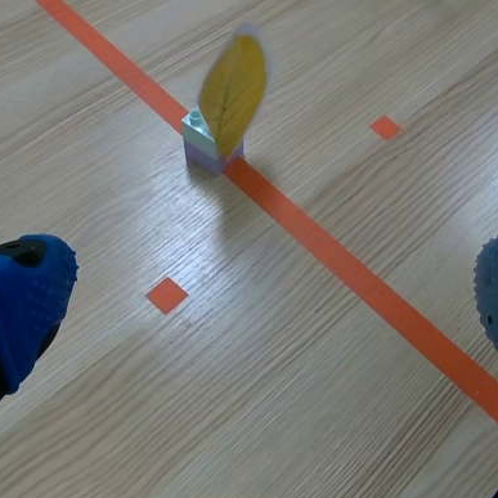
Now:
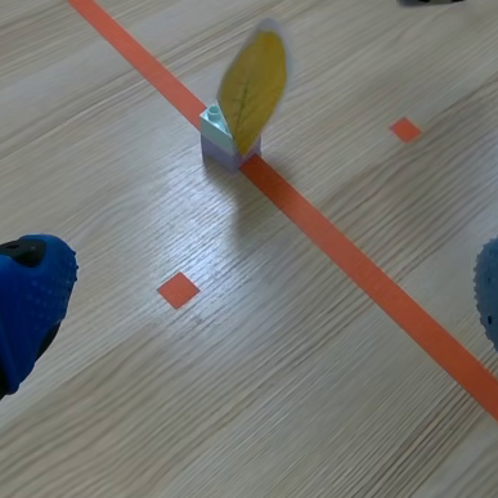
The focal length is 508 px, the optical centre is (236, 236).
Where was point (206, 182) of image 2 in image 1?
[190, 186]
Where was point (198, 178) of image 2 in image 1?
[183, 182]
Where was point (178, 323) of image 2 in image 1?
[167, 328]
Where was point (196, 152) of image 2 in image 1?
[179, 157]
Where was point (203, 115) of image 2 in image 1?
[185, 119]
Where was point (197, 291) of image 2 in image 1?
[185, 295]
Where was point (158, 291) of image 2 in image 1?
[147, 297]
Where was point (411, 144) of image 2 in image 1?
[391, 142]
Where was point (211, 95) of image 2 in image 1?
[192, 100]
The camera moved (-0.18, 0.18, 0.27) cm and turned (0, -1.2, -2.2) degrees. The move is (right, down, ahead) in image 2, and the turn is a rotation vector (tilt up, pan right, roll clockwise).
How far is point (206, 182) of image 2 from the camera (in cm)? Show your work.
Same point in image 1: (190, 186)
Lens distortion: small
With the camera's turn undone = (190, 186) rotated by (0, 1.2, 2.2) degrees = (203, 185)
Parallax in x = 203 - 206 = -3 px, too small to triangulate
Depth ≈ 36.4 cm
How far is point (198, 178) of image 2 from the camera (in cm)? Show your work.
Same point in image 1: (183, 182)
Lens distortion: small
With the camera's turn undone = (183, 182) rotated by (0, 1.2, 2.2) degrees = (196, 180)
Parallax in x = 196 - 198 = -2 px, too small to triangulate
Depth ≈ 36.5 cm
